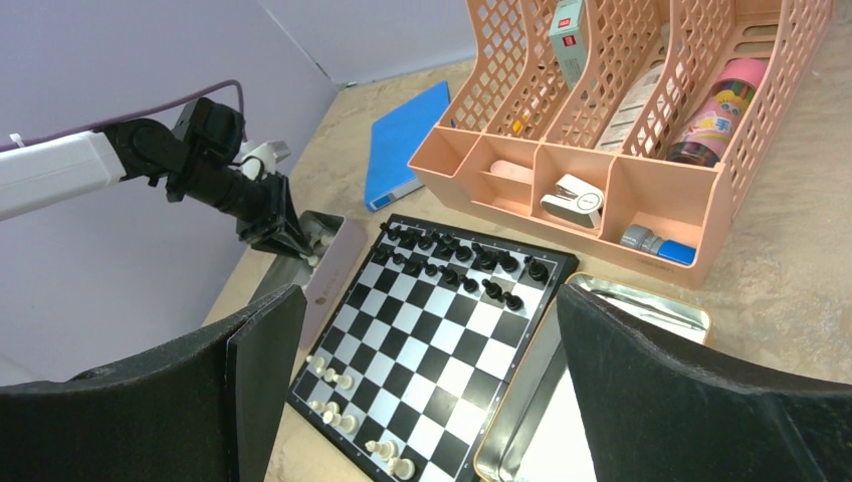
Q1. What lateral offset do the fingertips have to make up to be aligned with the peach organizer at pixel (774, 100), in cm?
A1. 29.1 centimeters to the right

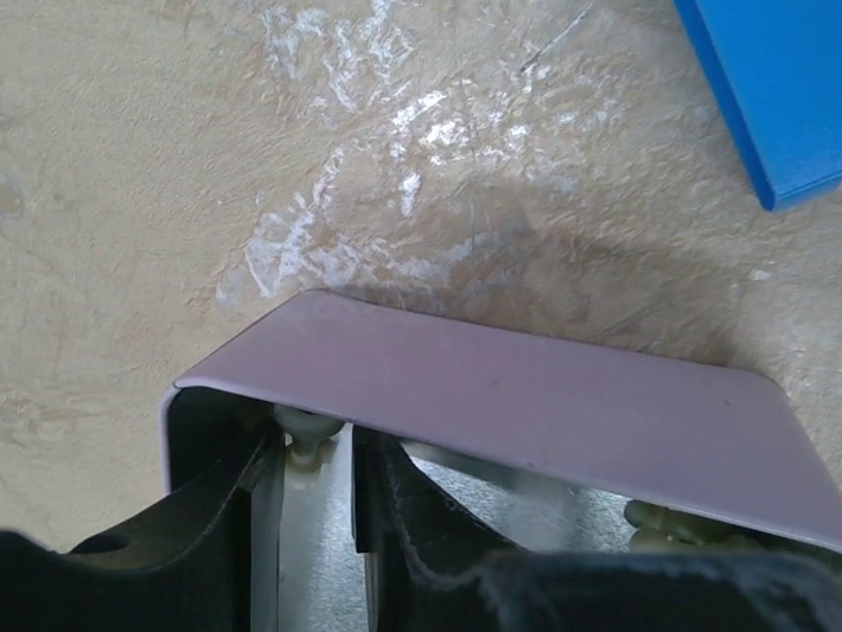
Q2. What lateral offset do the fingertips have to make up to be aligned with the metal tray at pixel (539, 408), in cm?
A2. 3.8 centimeters to the right

